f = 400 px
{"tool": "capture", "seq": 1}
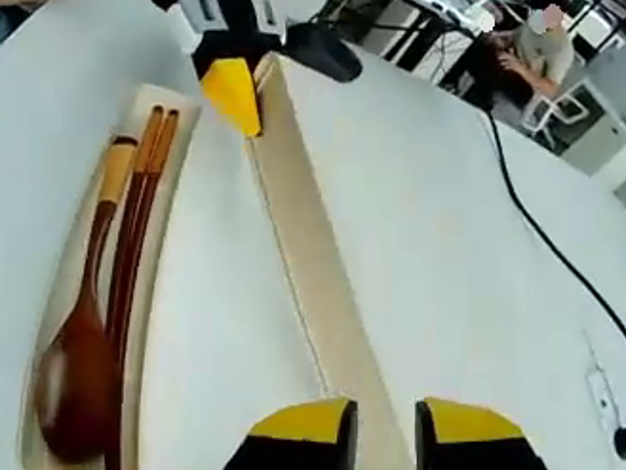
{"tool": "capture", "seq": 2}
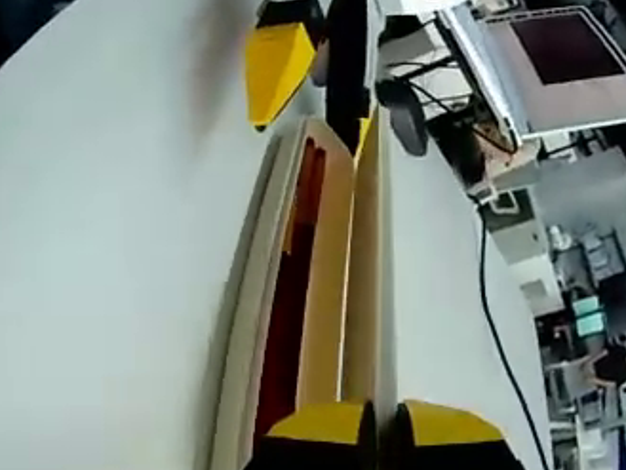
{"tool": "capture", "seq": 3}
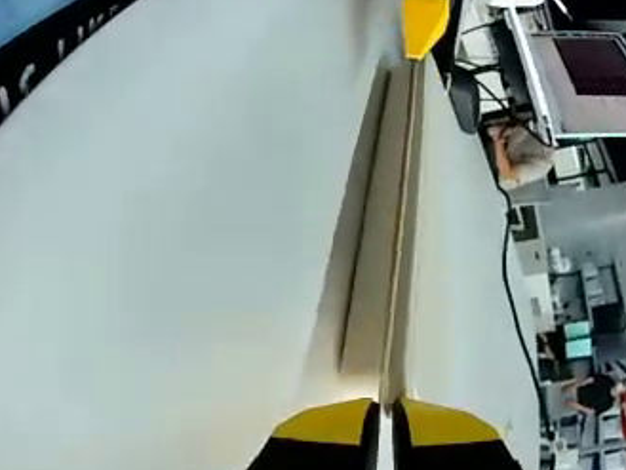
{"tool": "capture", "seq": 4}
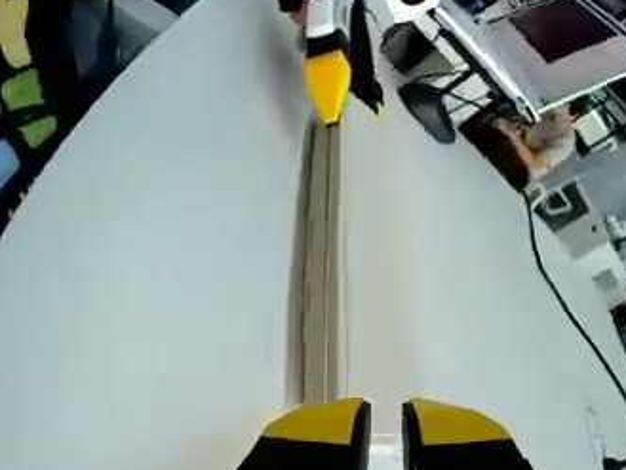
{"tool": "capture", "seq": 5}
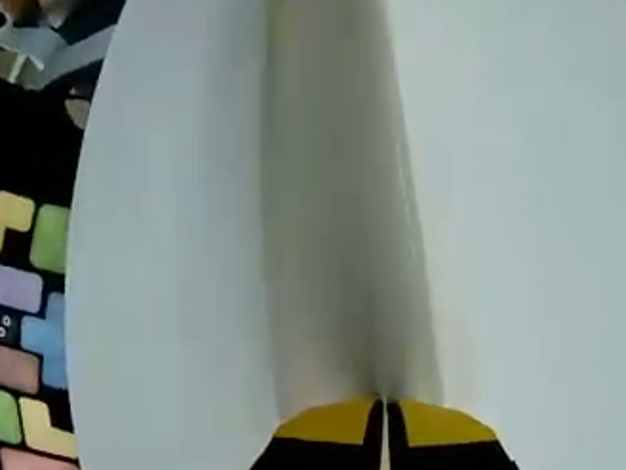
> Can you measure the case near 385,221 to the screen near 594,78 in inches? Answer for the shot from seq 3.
Approx. 26.2in.
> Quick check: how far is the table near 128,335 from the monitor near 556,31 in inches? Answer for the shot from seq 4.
Approx. 31.3in.
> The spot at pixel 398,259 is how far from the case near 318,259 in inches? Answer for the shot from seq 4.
Approx. 3.3in.
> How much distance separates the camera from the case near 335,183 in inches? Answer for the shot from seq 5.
Approx. 5.8in.
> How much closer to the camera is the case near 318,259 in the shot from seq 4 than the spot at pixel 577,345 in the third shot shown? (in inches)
113.4in.
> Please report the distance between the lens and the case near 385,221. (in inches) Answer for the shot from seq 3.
Approx. 7.4in.
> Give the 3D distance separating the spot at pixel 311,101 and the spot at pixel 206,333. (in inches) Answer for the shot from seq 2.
Approx. 7.8in.
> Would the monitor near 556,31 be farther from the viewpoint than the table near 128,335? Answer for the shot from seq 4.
Yes.
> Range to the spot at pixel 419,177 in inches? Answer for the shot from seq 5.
Approx. 6.5in.
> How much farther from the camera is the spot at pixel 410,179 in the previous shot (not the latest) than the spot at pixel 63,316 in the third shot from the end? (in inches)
11.5in.
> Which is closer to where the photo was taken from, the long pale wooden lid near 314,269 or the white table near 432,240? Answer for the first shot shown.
The long pale wooden lid.
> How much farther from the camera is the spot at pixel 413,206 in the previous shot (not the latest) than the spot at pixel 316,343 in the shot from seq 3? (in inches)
7.7in.
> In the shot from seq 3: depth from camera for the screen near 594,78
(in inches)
Approx. 22.2in.
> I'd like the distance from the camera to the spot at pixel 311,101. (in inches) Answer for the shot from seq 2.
Approx. 11.5in.
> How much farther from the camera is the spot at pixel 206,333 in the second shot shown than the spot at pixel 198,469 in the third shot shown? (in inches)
2.7in.
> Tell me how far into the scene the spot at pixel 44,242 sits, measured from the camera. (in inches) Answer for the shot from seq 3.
Approx. 2.9in.
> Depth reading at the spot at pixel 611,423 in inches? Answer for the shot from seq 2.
Approx. 126.0in.
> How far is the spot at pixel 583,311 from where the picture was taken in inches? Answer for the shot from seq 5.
Approx. 5.3in.
